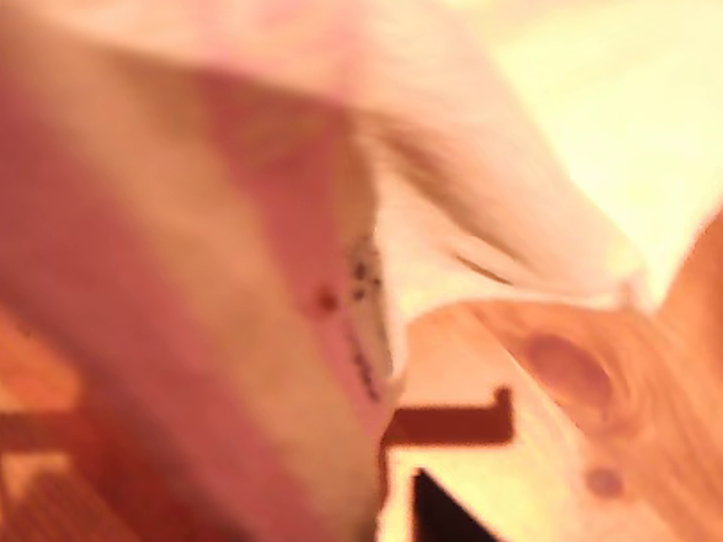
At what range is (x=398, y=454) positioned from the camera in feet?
0.934

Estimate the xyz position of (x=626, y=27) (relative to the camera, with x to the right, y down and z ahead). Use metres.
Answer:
(0.099, -0.091, 0.311)

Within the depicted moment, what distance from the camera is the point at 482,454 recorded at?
0.284 m

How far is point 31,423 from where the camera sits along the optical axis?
0.278 metres

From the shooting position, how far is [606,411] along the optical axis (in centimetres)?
28.8

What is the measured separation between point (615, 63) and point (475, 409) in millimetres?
140

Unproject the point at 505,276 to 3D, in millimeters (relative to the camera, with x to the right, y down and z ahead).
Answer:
(52, 2, 293)

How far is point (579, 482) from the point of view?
0.930ft

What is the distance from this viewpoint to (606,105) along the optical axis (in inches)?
12.04

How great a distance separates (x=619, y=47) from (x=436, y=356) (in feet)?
0.443

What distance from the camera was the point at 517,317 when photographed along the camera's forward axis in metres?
0.292

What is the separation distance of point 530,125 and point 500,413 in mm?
107

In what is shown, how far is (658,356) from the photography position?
292 millimetres

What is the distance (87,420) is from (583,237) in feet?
0.616

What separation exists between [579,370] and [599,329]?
17 millimetres

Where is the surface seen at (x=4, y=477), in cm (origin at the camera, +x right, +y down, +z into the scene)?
(-12.3, 7.1, 27.5)

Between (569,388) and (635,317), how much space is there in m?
0.036

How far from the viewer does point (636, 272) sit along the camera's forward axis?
296 mm
